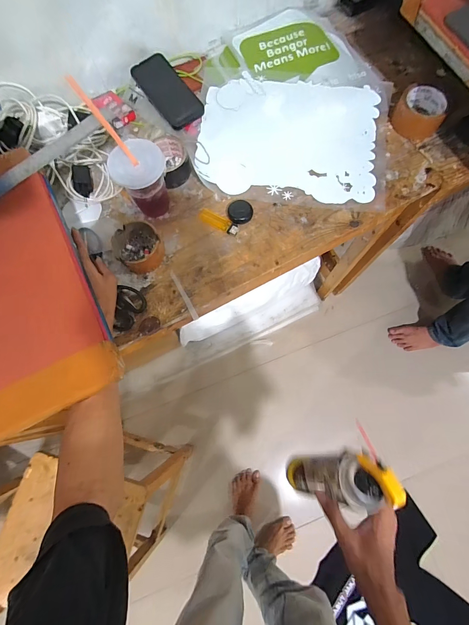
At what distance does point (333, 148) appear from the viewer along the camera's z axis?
0.592 meters

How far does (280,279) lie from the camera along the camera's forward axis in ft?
3.598

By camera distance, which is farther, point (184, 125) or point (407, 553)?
point (407, 553)

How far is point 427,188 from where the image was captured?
0.556 meters

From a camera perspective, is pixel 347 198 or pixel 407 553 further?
pixel 407 553

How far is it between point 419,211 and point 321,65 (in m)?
0.382

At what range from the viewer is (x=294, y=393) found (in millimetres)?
1144

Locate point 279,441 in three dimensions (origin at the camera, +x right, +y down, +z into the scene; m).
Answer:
(0.174, 0.500, 1.119)

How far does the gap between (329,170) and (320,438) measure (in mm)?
902

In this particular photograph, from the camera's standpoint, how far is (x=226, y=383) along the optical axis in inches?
46.77

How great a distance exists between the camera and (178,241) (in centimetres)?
55.5

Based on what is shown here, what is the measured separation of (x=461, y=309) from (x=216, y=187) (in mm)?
934

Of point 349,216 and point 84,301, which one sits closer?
point 84,301

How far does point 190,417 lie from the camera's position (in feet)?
3.784

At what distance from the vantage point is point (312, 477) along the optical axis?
415 millimetres

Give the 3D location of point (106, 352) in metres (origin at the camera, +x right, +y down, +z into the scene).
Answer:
(-0.158, 0.050, 0.358)

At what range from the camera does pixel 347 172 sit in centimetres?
57.8

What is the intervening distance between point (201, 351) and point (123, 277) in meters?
0.651

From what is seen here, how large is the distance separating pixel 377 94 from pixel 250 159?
29.3cm

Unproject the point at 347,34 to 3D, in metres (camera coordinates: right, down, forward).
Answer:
(0.260, -0.640, 0.665)

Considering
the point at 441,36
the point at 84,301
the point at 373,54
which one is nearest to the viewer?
the point at 84,301

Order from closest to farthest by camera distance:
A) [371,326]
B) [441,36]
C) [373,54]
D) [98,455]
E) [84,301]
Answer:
1. [98,455]
2. [84,301]
3. [441,36]
4. [373,54]
5. [371,326]

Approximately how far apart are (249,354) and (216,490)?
0.522m
